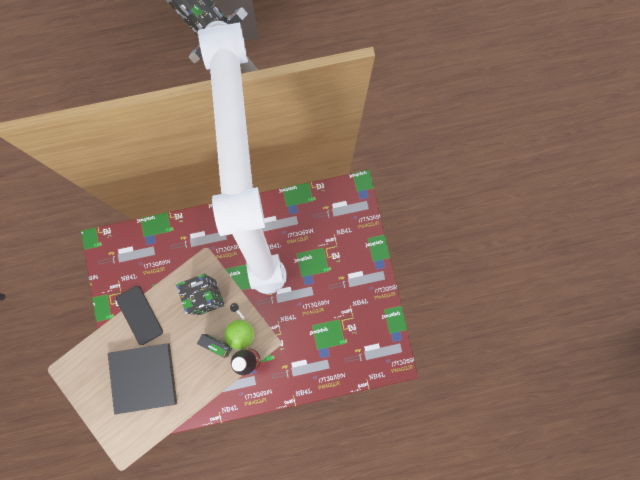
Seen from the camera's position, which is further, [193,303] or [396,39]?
[396,39]

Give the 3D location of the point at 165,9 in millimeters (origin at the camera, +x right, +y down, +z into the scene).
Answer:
(-657, -981, 2734)

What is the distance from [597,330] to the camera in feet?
8.379

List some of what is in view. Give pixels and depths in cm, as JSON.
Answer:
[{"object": "box", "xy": [200, 295], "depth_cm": 150.4}]

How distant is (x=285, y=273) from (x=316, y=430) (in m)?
1.054

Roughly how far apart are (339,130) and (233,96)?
0.694m

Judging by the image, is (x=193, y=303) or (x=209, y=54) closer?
(x=209, y=54)

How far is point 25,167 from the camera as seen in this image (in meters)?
2.629

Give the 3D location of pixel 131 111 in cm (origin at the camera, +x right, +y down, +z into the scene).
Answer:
(-40.2, -27.4, 137.1)

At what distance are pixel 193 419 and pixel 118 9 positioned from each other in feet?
6.180

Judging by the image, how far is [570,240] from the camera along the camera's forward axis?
260.6 centimetres

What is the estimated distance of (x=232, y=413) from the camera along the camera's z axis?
164.2 cm

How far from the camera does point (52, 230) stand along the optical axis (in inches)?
102.06

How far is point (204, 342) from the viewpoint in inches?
62.44

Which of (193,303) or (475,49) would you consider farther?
(475,49)

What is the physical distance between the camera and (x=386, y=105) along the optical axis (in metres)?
2.681

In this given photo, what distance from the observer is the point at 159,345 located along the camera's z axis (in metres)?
1.635

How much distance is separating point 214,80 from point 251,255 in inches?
14.03
